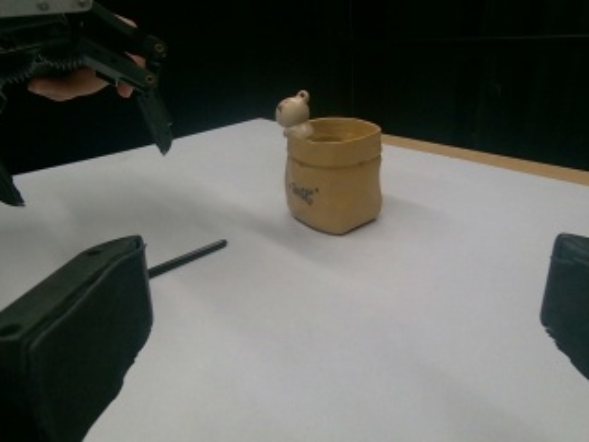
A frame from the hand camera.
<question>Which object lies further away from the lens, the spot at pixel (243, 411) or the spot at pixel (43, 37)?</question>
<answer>spot at pixel (43, 37)</answer>
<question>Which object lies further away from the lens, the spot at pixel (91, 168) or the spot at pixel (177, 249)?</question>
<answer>spot at pixel (91, 168)</answer>
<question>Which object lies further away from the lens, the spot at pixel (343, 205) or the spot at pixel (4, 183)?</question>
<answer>spot at pixel (343, 205)</answer>
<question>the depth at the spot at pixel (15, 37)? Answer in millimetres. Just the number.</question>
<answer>227</answer>
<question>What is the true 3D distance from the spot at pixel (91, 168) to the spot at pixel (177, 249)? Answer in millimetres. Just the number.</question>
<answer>293</answer>
